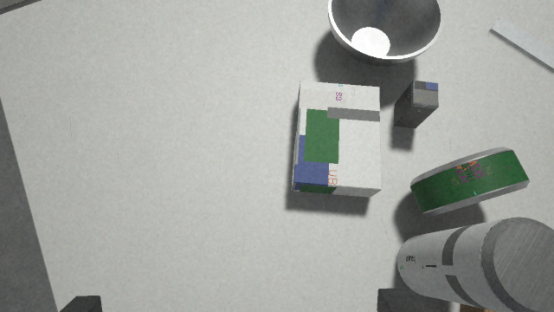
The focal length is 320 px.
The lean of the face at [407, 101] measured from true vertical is 0°.
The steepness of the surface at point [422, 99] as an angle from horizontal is 1°.
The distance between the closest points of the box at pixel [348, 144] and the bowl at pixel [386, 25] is 2.2 cm.
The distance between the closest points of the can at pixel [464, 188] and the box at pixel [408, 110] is 5.4 cm.
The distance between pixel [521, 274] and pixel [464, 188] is 8.3 cm.
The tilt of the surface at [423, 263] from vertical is 0°.
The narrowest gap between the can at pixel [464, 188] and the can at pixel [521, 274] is 1.3 cm.
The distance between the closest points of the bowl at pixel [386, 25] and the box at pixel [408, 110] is 2.3 cm.
